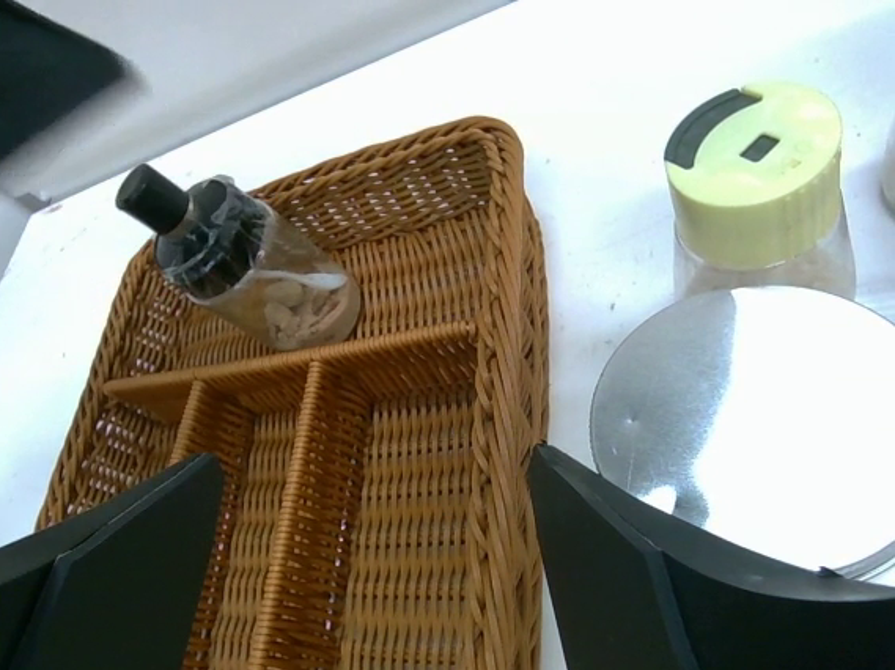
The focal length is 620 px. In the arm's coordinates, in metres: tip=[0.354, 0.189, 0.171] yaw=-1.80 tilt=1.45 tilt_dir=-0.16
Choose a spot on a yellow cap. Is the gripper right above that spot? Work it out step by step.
Yellow cap: at (754, 156)
Where the gripper would land: (510, 552)
Offset right in the image ≈ 0.105 m
Offset up in the image ≈ 0.085 m
Image right, in the arm's axes = (cos(yaw), sin(yaw)) = (cos(-1.80), sin(-1.80)) = (-0.227, -0.974)
Image up, in the arm's axes = (-sin(yaw), cos(yaw)) = (0.974, -0.227)
Move = offset right * image right + offset up * image up = 0.105 * (-0.227, -0.974) + 0.085 * (0.974, -0.227) = (0.059, -0.122) m
New position = tip + move = (0.354, 0.189) + (0.059, -0.122) = (0.413, 0.067) m
Length of the move = sqrt(0.059^2 + (-0.122)^2) = 0.136 m
Lined up (within 0.02 m)? 0.136 >= 0.02, so no
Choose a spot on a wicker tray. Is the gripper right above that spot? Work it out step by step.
Wicker tray: at (368, 617)
Where the gripper would land: (510, 552)
Offset right in the image ≈ -0.091 m
Offset up in the image ≈ -0.003 m
Image right, in the arm's axes = (cos(yaw), sin(yaw)) = (cos(-1.80), sin(-1.80)) = (-0.227, -0.974)
Image up, in the arm's axes = (-sin(yaw), cos(yaw)) = (0.974, -0.227)
Move = offset right * image right + offset up * image up = -0.091 * (-0.227, -0.974) + (-0.003) * (0.974, -0.227) = (0.018, 0.089) m
New position = tip + move = (0.354, 0.189) + (0.018, 0.089) = (0.372, 0.278) m
Length of the move = sqrt(0.018^2 + 0.089^2) = 0.091 m
Lined up (within 0.02 m)? 0.091 >= 0.02, so no
